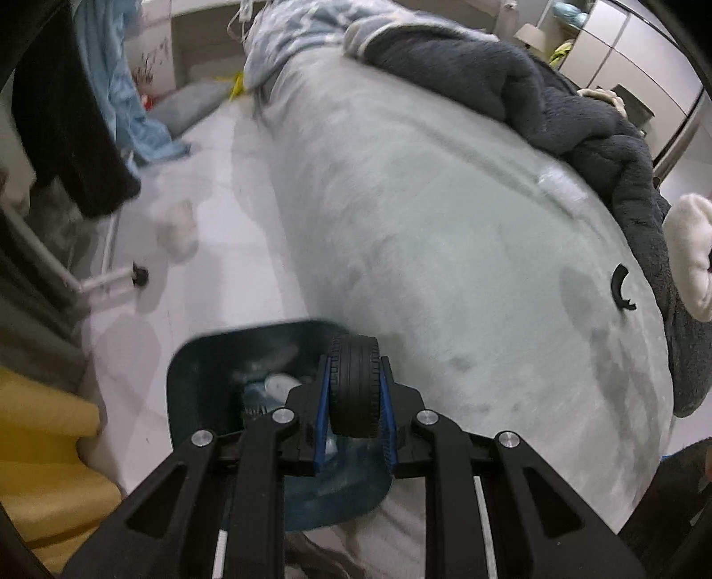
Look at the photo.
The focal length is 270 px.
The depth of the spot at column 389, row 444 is 0.074 meters.
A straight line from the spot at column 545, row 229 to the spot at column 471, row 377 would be 0.157 meters long.
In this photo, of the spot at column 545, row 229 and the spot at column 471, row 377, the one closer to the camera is the spot at column 471, row 377.
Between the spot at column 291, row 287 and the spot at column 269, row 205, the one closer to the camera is the spot at column 291, row 287.
